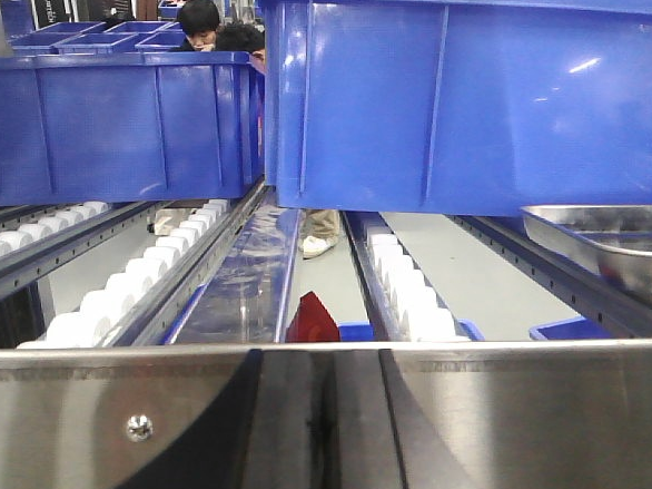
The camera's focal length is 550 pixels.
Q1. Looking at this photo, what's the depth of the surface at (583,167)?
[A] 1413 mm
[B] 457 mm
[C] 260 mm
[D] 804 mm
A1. B

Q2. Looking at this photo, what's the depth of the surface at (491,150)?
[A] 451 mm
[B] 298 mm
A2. A

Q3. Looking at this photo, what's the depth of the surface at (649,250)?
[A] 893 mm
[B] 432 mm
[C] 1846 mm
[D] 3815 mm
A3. B

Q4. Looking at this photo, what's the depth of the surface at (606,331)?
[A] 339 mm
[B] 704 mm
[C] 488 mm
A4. A

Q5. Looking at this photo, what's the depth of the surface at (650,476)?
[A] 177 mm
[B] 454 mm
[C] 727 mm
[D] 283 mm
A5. A

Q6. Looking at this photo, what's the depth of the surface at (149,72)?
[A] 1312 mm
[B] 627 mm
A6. B

